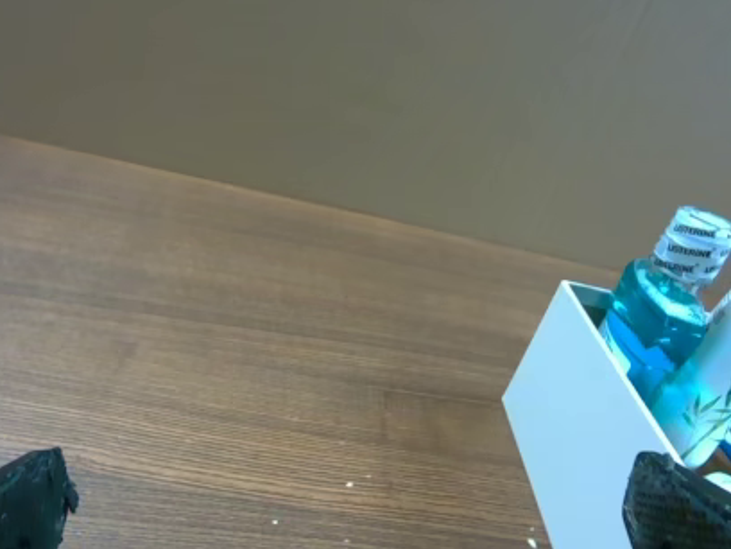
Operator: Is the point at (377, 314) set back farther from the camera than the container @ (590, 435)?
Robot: Yes
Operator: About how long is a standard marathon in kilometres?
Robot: About 42.2 kilometres
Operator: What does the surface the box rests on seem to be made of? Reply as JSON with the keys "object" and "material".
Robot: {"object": "surface", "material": "wood or wood-look laminate"}
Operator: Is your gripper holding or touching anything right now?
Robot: No, nothing can be seen held between the gripper's fingers.
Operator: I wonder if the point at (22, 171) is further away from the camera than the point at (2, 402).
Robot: Yes
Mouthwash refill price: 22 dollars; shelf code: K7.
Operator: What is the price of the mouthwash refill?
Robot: The mouthwash refill costs 22 dollars.
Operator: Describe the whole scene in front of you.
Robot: A brown surface with a wood grain fills most of the view, with a plain grey-brown area behind it. On the right is a white box holding a clear-capped bottle of blue-green liquid and some other items. A few small pale specks are scattered on the surface, and dark gripper fingers show at the lower corners.
